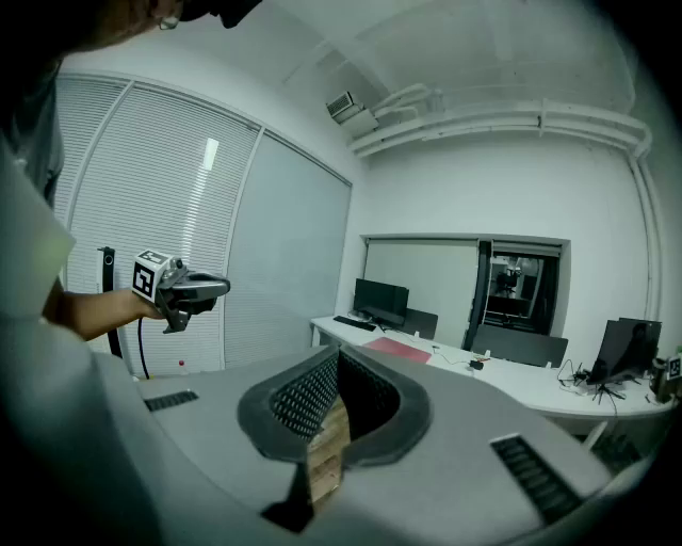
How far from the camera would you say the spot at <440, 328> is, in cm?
about 140.3 centimetres
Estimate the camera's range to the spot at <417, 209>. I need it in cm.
about 156.4 centimetres
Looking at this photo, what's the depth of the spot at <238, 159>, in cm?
about 91.9 centimetres
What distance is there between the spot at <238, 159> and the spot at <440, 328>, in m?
about 2.270 metres
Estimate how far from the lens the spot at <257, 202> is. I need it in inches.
about 43.3 inches
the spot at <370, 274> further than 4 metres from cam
no
